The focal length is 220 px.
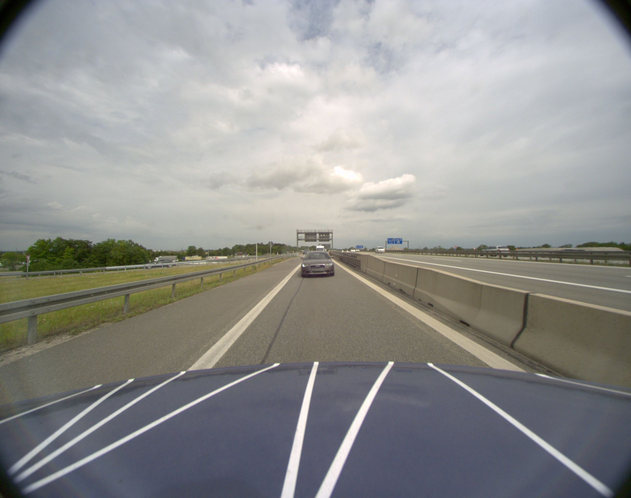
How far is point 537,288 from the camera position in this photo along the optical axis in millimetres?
8137

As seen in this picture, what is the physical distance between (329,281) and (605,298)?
909 cm

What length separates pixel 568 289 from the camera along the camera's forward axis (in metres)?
7.89

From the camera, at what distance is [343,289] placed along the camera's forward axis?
9195 mm

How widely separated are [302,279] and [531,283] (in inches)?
402

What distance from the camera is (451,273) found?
13.0 metres

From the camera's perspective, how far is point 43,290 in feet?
41.2

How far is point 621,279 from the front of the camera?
31.1 ft

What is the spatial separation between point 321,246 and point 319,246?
0.70 meters

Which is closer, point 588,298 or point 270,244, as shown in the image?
point 588,298

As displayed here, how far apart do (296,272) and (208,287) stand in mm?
6892

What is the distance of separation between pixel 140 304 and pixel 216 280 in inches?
236

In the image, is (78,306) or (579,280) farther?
(579,280)

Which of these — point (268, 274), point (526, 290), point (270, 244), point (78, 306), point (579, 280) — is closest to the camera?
point (78, 306)

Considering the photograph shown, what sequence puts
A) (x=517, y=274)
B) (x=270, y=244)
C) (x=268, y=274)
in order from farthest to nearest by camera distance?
(x=270, y=244), (x=268, y=274), (x=517, y=274)

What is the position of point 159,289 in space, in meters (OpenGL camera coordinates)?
(-5.04, -1.21, -7.08)

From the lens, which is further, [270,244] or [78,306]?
[270,244]

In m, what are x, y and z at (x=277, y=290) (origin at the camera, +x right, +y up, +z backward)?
(-1.68, -1.65, -9.44)

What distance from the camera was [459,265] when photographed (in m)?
18.0

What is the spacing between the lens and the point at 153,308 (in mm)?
6952

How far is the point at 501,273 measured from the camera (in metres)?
12.4

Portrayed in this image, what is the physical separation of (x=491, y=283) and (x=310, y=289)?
309 inches

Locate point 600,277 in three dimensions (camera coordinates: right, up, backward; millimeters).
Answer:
(13027, -1183, -10161)
